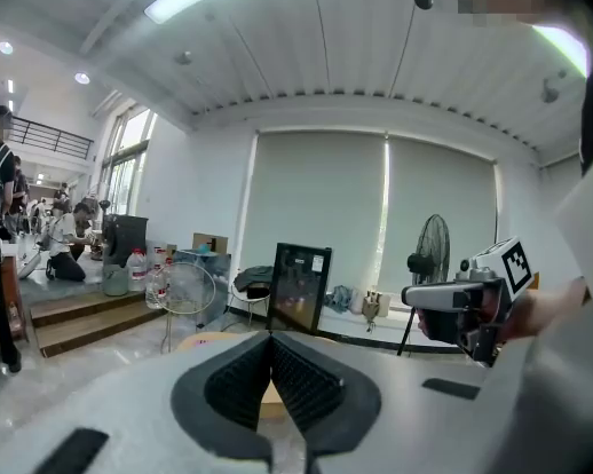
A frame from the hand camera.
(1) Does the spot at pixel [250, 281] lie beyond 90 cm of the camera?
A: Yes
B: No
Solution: A: Yes
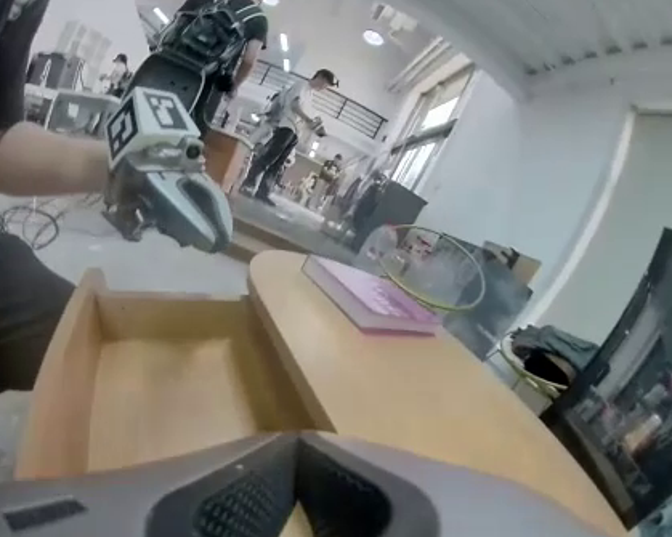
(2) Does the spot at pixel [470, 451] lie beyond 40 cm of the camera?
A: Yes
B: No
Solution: B: No
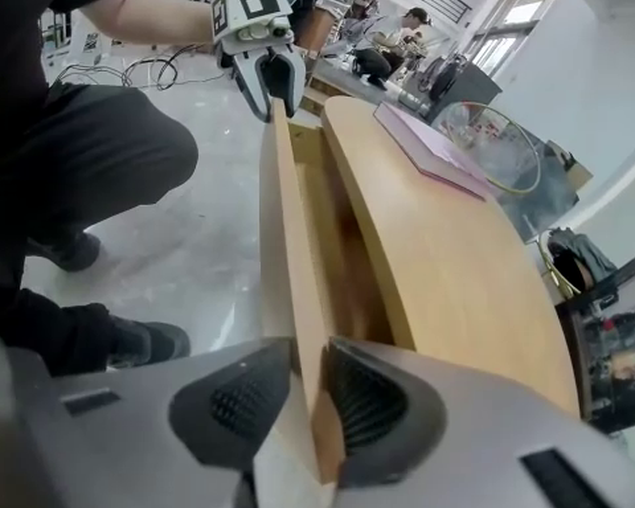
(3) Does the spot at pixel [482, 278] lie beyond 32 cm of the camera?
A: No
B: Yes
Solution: A: No
